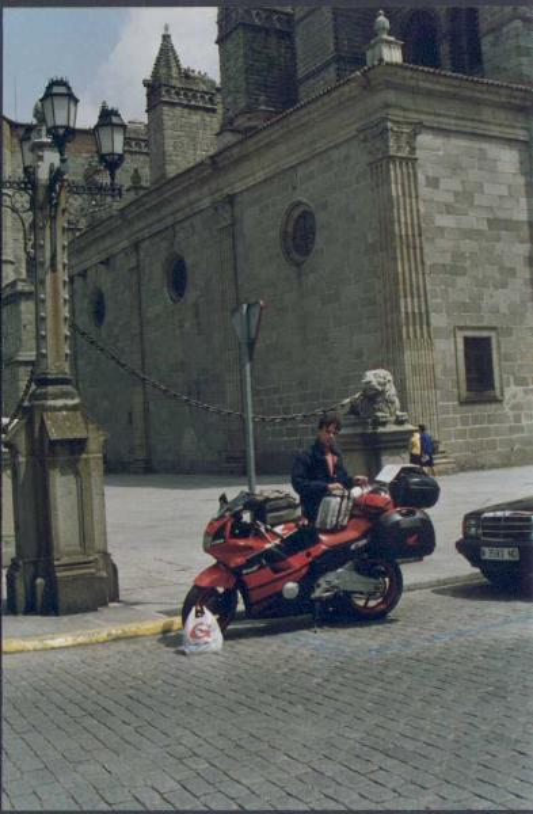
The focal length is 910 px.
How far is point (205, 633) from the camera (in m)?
6.418
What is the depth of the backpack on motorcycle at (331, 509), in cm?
726.6
